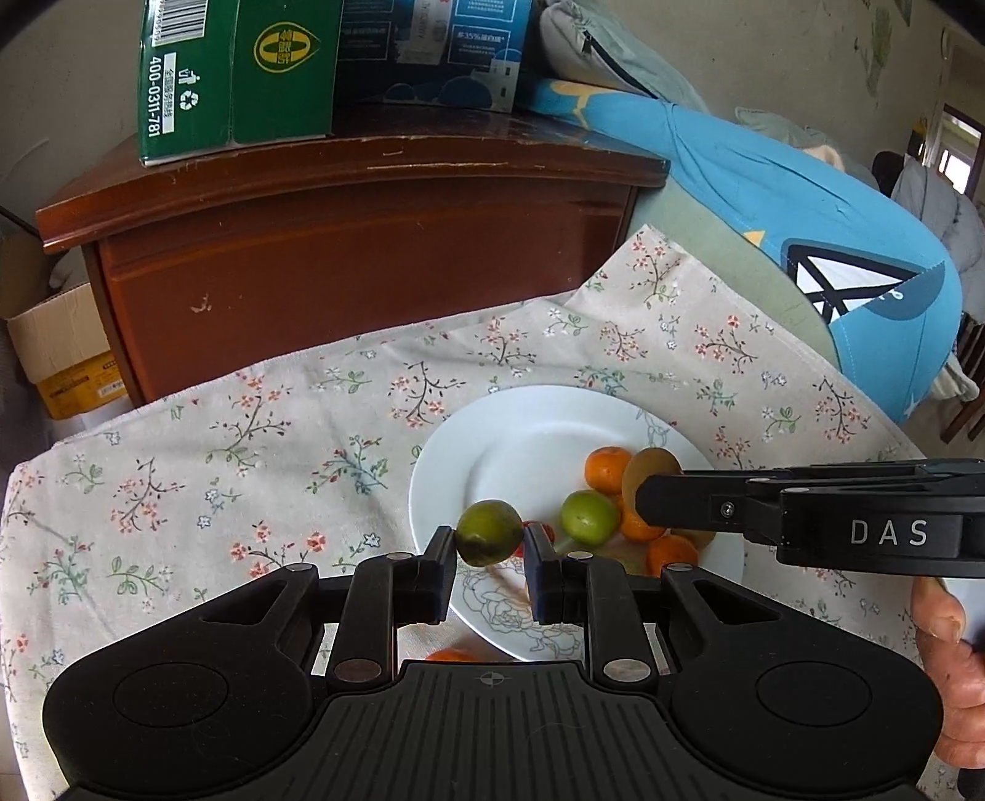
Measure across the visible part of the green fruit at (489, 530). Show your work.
Real size ≈ 2.2 cm
Endpoints: (484, 500), (495, 564)
Apparent size = √((495 − 484)² + (564 − 500)²) = 65 px
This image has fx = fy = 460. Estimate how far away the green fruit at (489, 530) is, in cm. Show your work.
Depth = focal length × real size ÷ apparent size = 460 × 2.2 ÷ 65 = 15.6 cm
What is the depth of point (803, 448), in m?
0.320
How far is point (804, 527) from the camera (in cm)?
9.5
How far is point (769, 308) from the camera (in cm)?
32.7
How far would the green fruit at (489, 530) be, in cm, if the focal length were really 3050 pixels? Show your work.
Depth = focal length × real size ÷ apparent size = 3050 × 2.2 ÷ 65 = 103.2 cm
